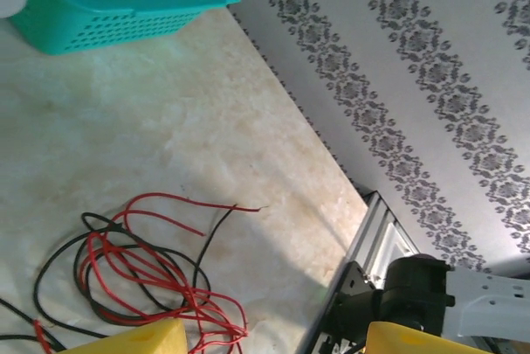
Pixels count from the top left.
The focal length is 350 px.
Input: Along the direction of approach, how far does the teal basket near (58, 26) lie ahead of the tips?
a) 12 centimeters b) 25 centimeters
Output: b
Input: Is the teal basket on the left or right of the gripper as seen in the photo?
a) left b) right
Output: a
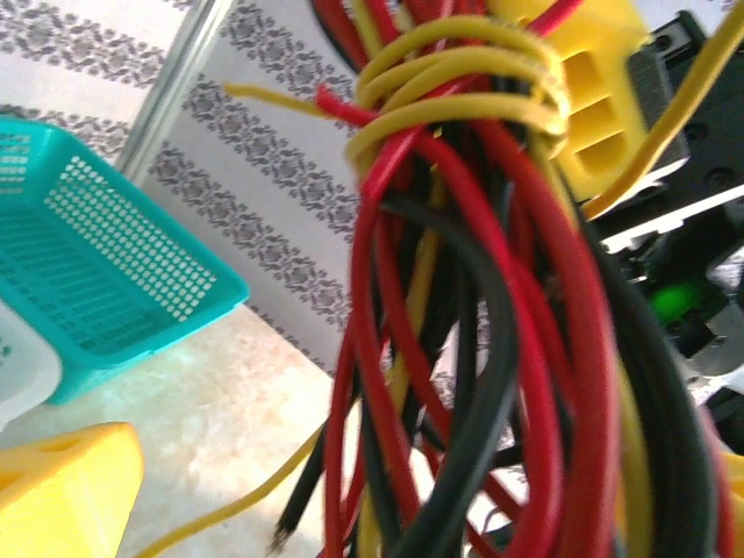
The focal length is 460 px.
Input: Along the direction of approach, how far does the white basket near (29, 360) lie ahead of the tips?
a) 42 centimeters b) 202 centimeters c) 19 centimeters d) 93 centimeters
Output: c
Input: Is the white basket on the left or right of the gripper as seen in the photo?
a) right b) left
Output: b
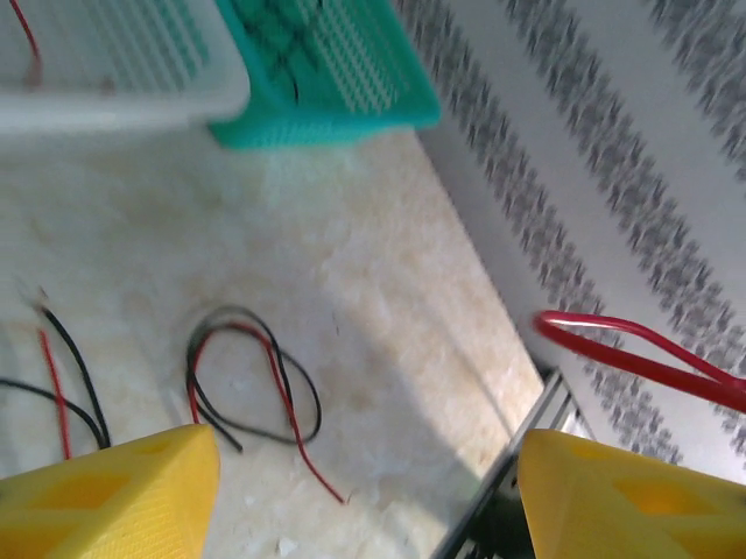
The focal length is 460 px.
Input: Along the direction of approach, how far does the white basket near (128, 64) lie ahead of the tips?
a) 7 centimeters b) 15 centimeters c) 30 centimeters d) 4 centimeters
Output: c
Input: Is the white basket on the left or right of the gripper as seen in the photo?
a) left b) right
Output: a
